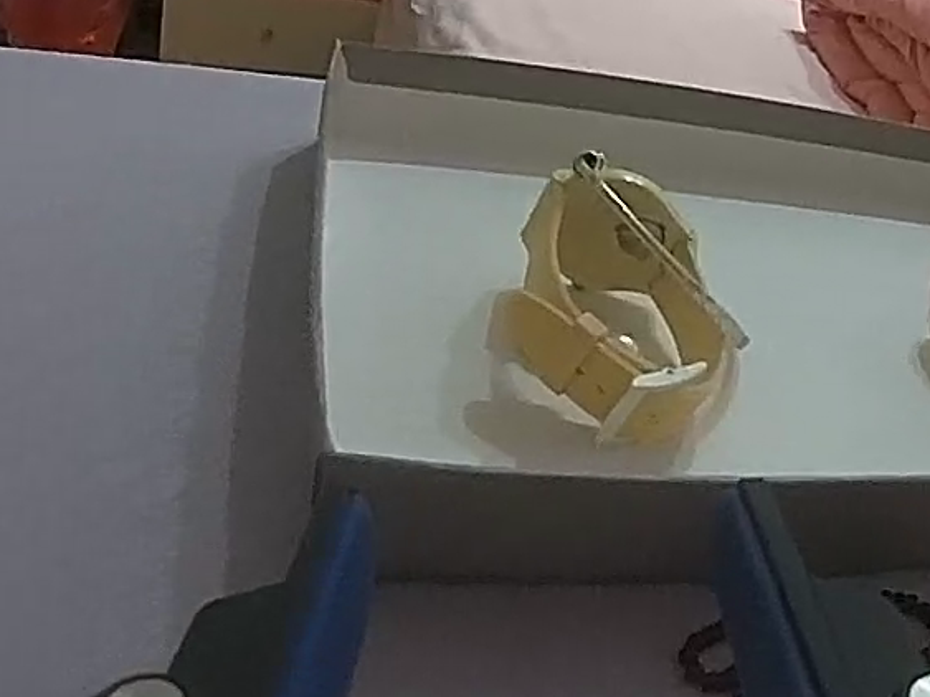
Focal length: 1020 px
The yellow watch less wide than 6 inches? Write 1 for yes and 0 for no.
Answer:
1
